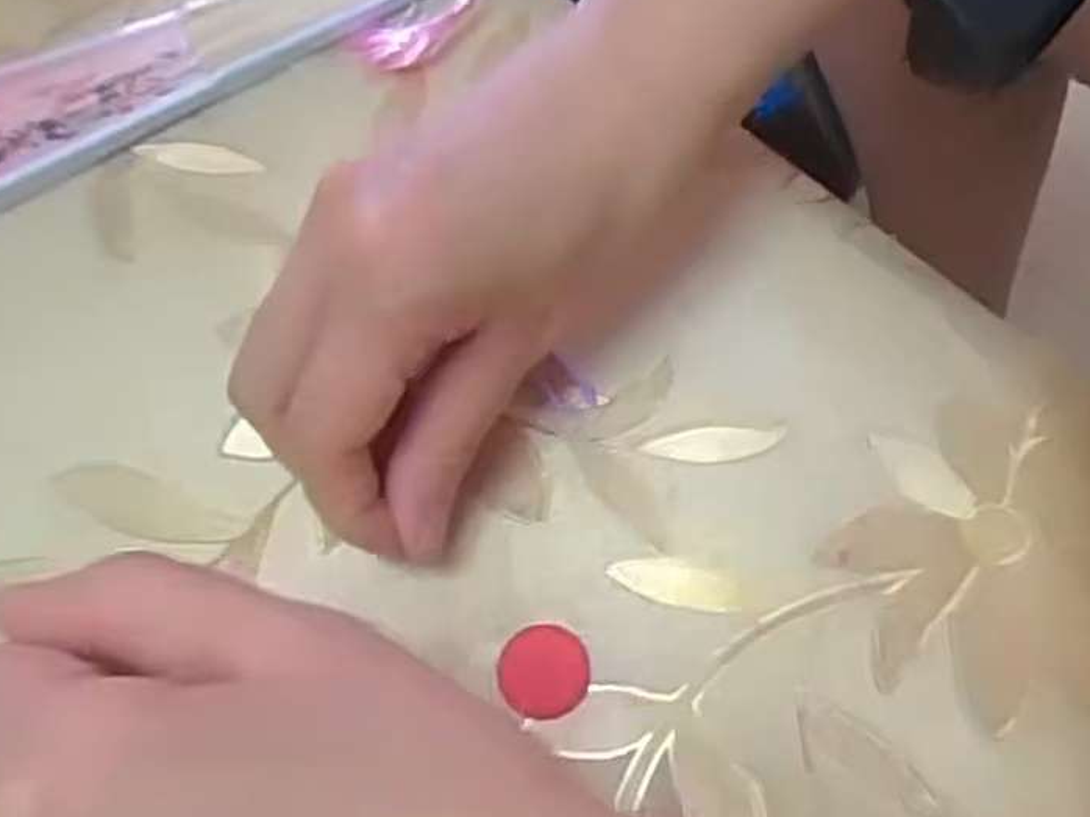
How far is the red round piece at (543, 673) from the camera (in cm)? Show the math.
Opposite edges: (543, 623), (543, 723)
True size ≈ 2.5 cm
Size in pixels = 723 - 623 = 100 px
Focal length ≈ 1200 px
Depth = focal length × true size / size in pixels = 1200 × 2.5 / 100 = 30.0 cm
